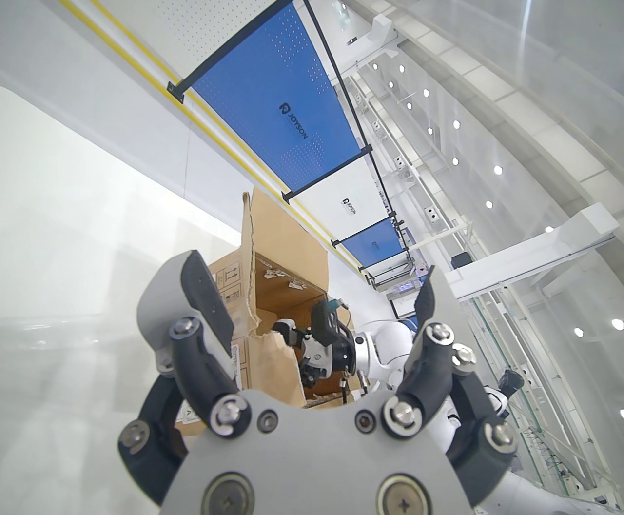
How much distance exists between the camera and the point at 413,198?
7.819m

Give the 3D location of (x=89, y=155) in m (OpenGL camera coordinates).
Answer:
(-0.379, 0.170, -0.360)

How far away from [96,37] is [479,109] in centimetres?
968.6

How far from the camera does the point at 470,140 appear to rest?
7.588 meters

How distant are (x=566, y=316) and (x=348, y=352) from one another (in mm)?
9673

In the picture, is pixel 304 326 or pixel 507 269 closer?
pixel 304 326

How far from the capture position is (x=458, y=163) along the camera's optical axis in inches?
313.91

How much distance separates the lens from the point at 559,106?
545.0cm

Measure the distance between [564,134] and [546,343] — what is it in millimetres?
6061

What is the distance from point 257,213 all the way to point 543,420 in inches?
404.73

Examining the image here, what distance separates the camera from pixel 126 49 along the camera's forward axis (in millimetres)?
1388

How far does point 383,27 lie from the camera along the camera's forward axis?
292.32 inches

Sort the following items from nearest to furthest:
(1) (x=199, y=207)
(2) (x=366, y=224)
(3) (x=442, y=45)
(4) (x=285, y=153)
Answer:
(1) (x=199, y=207)
(4) (x=285, y=153)
(2) (x=366, y=224)
(3) (x=442, y=45)

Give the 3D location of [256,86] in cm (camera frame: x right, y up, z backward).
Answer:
(-49.6, 138.2, -182.4)

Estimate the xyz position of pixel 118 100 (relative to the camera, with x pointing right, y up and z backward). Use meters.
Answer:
(-1.112, 0.876, -1.206)

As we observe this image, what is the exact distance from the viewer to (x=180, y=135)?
62.24 inches

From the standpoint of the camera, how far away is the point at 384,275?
604.8 cm

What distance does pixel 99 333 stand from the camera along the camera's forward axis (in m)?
0.284

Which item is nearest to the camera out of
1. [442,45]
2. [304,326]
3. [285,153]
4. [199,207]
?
[304,326]

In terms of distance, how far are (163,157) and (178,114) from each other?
0.547m

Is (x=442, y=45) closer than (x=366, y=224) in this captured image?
No

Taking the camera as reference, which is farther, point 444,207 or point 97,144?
point 444,207

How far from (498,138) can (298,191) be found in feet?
26.301
